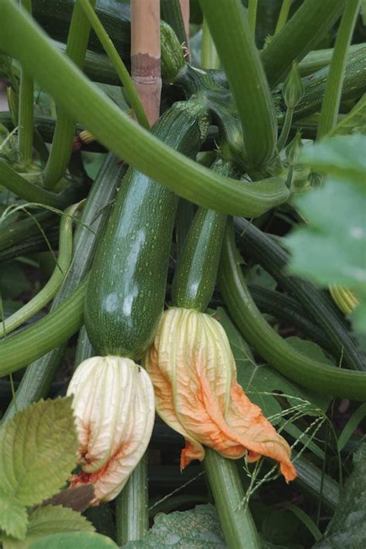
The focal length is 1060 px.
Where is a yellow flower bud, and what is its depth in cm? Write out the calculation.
Location: (208, 392)
Edges: (161, 320), (286, 479)
Span in the image = sqrt((286 - 161)^2 + (479 - 320)^2) = 202 px
Actual span: about 13.9 cm
Distance = focal length * actual span / span in the image = 1060 * 13.9 / 202 = 72.9 cm
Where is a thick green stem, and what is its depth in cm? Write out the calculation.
Location: (321, 59)
Edges: (299, 68), (364, 42)
Span in the image = sqrt((364 - 299)^2 + (68 - 42)^2) = 70 px
Actual span: about 6.1 cm
Distance = focal length * actual span / span in the image = 1060 * 6.1 / 70 = 92.4 cm
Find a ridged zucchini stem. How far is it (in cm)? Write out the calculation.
Location: (133, 506)
Edges: (126, 543), (145, 453)
Span in the image = sqrt((145 - 126)^2 + (543 - 453)^2) = 92 px
Actual span: about 6.2 cm
Distance = focal length * actual span / span in the image = 1060 * 6.2 / 92 = 71.4 cm
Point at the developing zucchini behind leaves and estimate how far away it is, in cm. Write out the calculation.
Location: (138, 246)
Edges: (106, 353), (182, 103)
Span in the image = sqrt((182 - 106)^2 + (353 - 103)^2) = 261 px
Actual span: about 18.4 cm
Distance = focal length * actual span / span in the image = 1060 * 18.4 / 261 = 74.7 cm
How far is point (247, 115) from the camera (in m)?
0.71
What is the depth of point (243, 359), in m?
0.84
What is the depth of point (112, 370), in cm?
70.2
